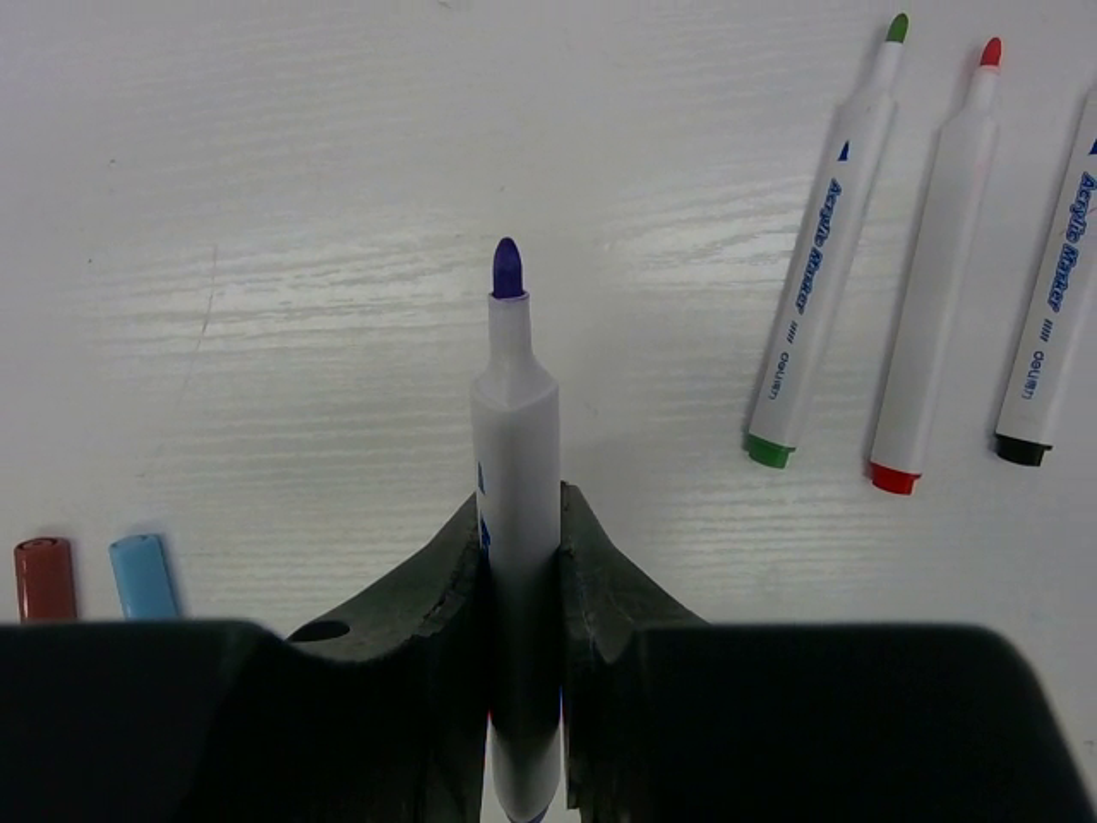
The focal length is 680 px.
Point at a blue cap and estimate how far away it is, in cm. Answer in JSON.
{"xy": [143, 578], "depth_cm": 18.7}
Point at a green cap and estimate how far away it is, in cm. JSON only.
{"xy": [763, 453], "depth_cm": 17.7}
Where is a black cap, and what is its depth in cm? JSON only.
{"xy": [1022, 453], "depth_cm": 17.3}
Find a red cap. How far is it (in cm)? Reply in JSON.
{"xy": [43, 558], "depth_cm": 18.6}
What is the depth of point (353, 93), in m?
0.167
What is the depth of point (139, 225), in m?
0.174
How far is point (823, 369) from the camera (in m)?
0.177
